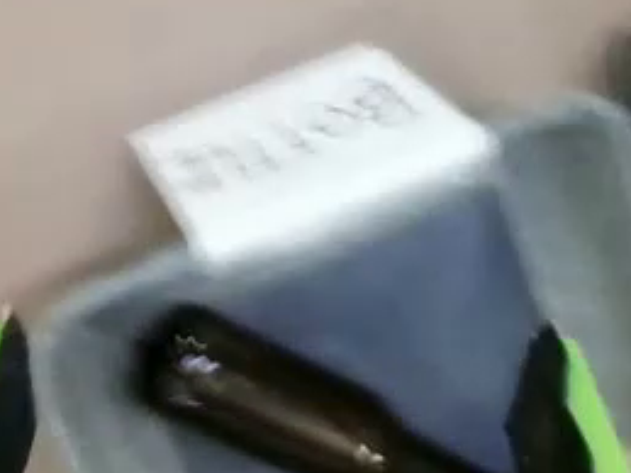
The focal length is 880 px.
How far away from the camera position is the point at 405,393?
43.2 centimetres

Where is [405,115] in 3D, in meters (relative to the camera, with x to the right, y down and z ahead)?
(0.035, -0.046, 0.338)

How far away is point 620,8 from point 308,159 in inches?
8.86

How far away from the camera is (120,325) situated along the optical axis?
366mm

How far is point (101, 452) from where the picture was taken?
1.210 feet

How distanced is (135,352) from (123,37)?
138 mm

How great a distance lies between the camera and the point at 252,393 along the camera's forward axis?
1.155 feet

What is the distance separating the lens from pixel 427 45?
1.360 ft

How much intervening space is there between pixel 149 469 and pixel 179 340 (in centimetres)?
7.9

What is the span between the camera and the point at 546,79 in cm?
43.7

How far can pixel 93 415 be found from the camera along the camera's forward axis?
367 millimetres

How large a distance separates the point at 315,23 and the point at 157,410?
0.187 m

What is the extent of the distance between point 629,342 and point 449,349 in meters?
0.093

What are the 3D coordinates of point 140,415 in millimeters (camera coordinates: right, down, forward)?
(-75, 80, 380)

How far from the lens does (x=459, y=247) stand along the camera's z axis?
0.431m

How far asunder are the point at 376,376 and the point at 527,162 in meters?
0.126

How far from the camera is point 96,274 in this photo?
38.4cm

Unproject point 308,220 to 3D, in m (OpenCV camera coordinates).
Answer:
(-0.002, -0.006, 0.319)
